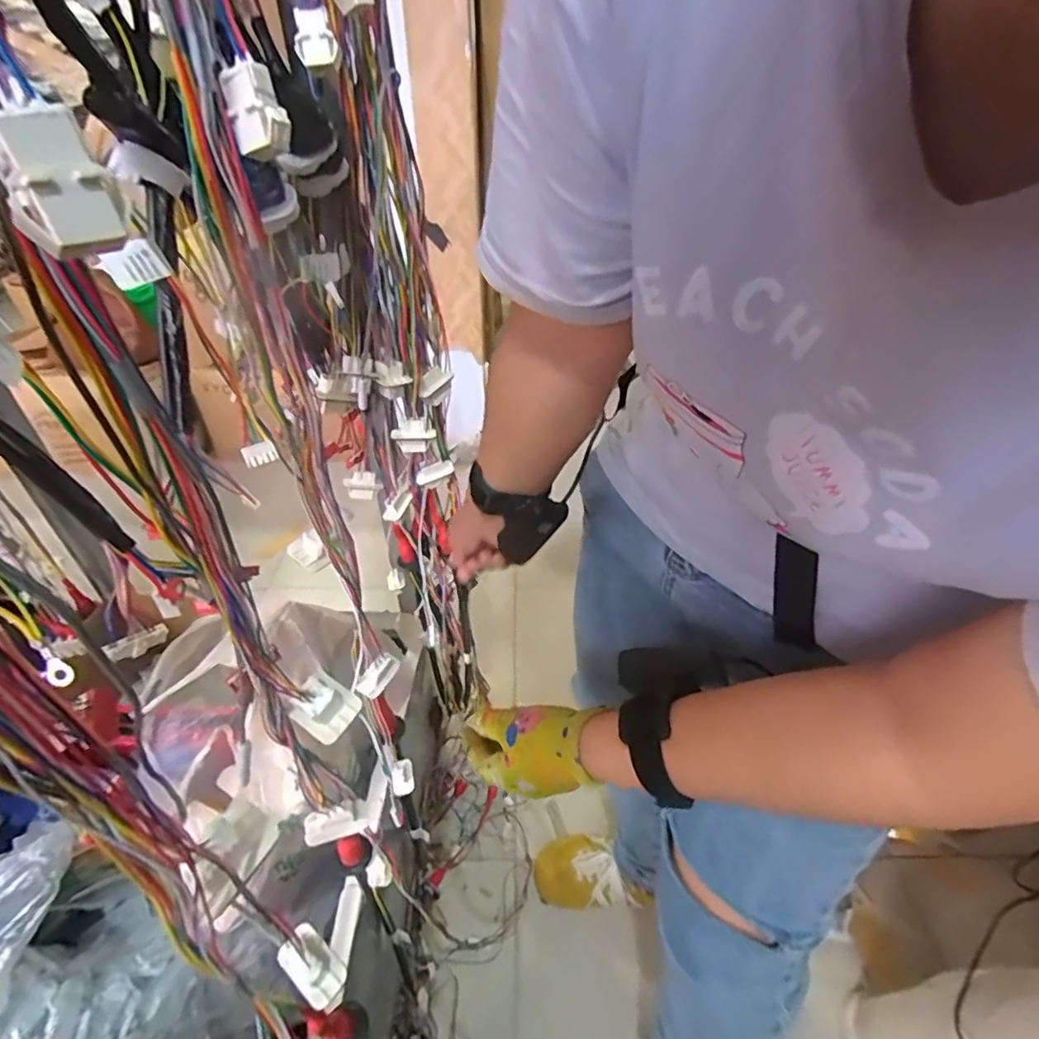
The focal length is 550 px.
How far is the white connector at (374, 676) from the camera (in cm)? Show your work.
Endpoints: (392, 654), (361, 695)
Real span ≈ 4.3 cm
Apparent span = √((392 − 361)² + (695 − 654)²) = 51 px
Depth = focal length × real span / apparent span = 550 × 4.3 / 51 = 46.4 cm
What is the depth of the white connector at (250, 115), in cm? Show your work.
Endpoints: (237, 59), (268, 160)
Real span ≈ 4.7 cm
Apparent span = √((268 − 237)² + (160 − 59)²) = 106 px
Depth = focal length × real span / apparent span = 550 × 4.7 / 106 = 24.4 cm
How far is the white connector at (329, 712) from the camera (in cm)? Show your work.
Endpoints: (302, 687), (350, 725)
Real span ≈ 3.4 cm
Apparent span = √((350 − 302)² + (725 − 687)²) = 61 px
Depth = focal length × real span / apparent span = 550 × 3.4 / 61 = 30.7 cm
